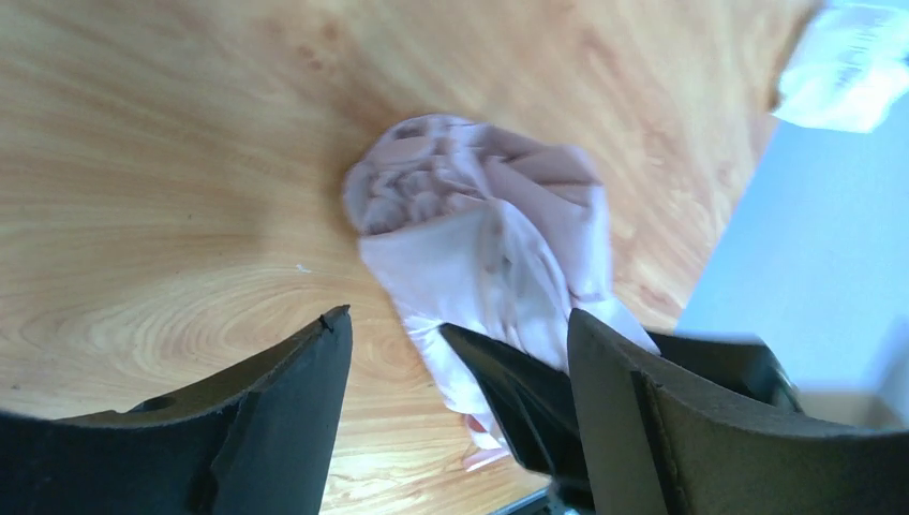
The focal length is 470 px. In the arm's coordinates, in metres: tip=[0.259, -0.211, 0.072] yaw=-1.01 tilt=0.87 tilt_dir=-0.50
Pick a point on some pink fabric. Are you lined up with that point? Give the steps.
Pink fabric: pixel (475, 203)
Spot straight below the gripper: (376, 268)
Error right in the image ~ 0.022 m
Error up in the image ~ 0.029 m
Image right, in the arm's axes = (cos(yaw), sin(yaw)) = (cos(-1.01), sin(-1.01)) = (0.532, -0.847)
Image up, in the arm's axes = (-sin(yaw), cos(yaw)) = (0.847, 0.532)
Move = error right * image right + error up * image up = 0.022 * (0.532, -0.847) + 0.029 * (0.847, 0.532) = (0.036, -0.003) m
Goal = tip + move = (0.259, -0.211) + (0.036, -0.003) = (0.295, -0.214) m
Length of the move = sqrt(0.036**2 + (-0.003)**2) = 0.036 m
Lined up (within 0.02 m)? 0.036 >= 0.02, so no
